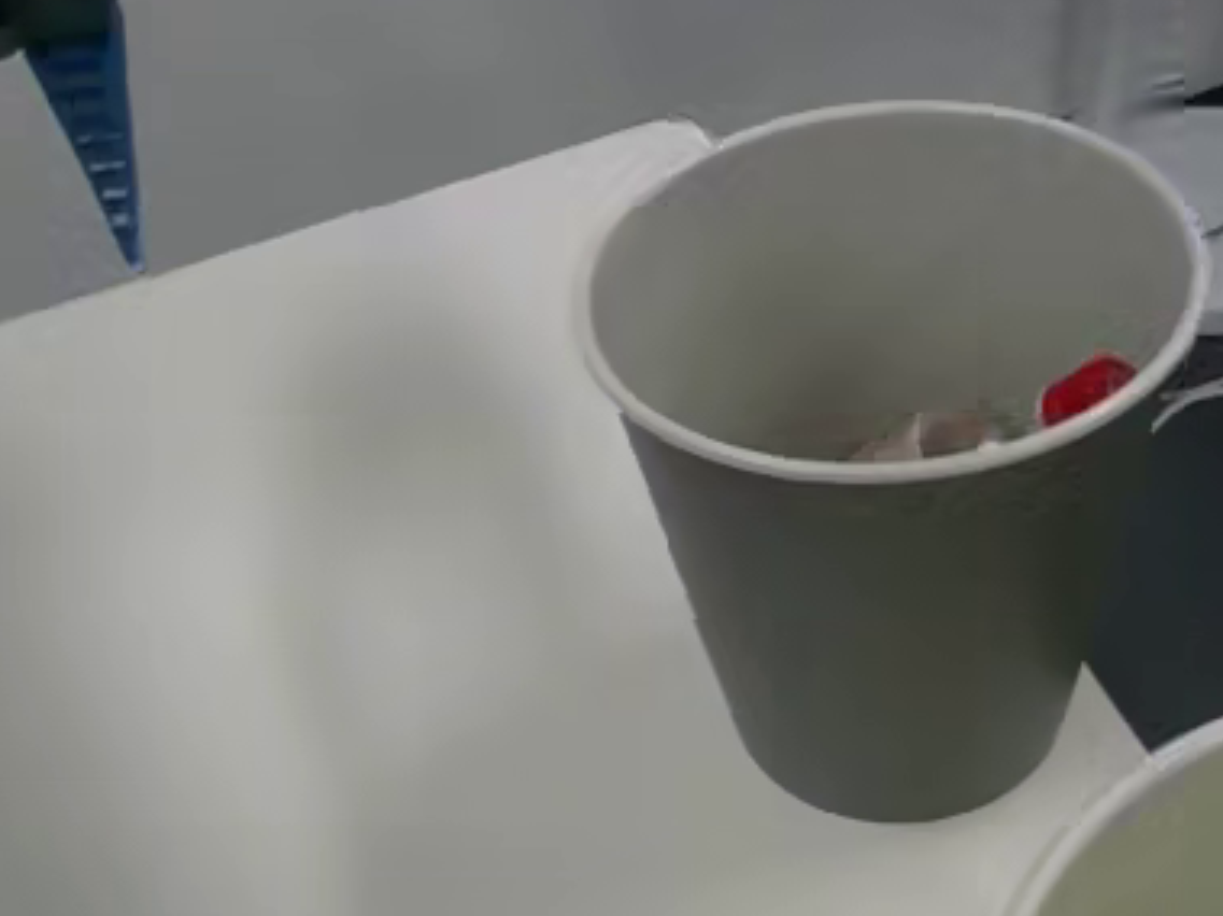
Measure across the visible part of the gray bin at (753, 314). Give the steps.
True span ≈ 27.1 cm
Edges: (743, 739), (958, 104)
Apparent span = √((958 - 743)² + (739 - 104)²) = 670 px
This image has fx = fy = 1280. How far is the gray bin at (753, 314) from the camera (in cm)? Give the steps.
Depth = focal length × true span / apparent span = 1280 × 27.1 / 670 = 51.8 cm
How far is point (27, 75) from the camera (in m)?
1.559
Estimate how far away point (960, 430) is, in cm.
55.2
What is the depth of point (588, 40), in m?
1.782
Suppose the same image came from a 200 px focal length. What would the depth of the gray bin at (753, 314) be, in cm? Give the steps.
Depth = focal length × true span / apparent span = 200 × 27.1 / 670 = 8.1 cm
